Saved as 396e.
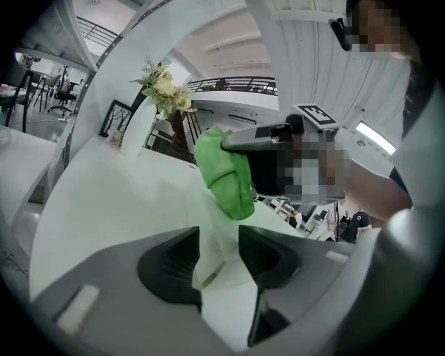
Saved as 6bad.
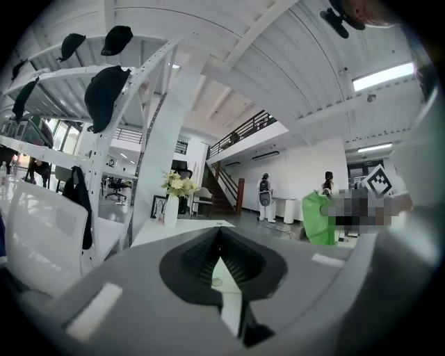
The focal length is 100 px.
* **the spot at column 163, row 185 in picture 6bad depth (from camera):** 53.2 cm
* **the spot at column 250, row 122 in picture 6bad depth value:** 394.0 cm
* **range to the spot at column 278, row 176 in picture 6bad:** 348.9 cm
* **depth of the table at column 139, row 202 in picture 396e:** 15.5 cm
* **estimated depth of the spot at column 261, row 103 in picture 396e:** 235.4 cm
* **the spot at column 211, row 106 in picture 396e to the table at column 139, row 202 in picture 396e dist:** 511.1 cm
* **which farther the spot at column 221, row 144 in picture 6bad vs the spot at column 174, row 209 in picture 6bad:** The spot at column 221, row 144 in picture 6bad
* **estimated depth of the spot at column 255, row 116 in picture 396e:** 336.1 cm
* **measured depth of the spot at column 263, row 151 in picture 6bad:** 397.0 cm
